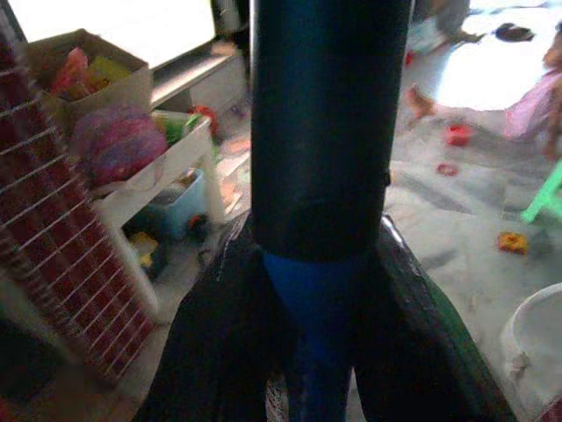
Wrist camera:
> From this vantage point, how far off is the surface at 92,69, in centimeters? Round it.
Approx. 109 centimeters.
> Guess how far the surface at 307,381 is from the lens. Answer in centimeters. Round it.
Approx. 7 centimeters.
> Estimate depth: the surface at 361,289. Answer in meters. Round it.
Approx. 0.07 meters.
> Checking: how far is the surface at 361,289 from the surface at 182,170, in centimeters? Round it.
Approx. 105 centimeters.
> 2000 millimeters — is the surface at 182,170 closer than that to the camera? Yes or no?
Yes.
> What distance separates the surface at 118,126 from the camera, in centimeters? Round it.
Approx. 87 centimeters.
